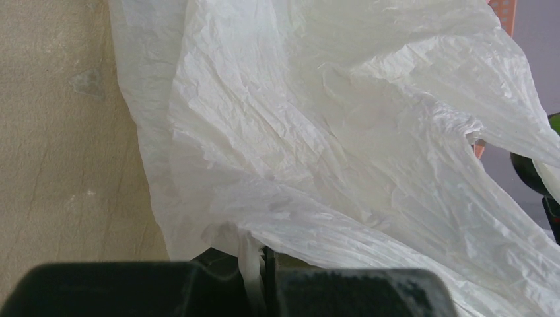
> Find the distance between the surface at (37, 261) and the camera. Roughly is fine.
about 160 mm
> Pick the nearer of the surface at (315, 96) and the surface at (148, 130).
the surface at (148, 130)
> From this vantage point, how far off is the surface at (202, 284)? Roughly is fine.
about 40 mm
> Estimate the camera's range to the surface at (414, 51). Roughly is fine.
about 243 mm
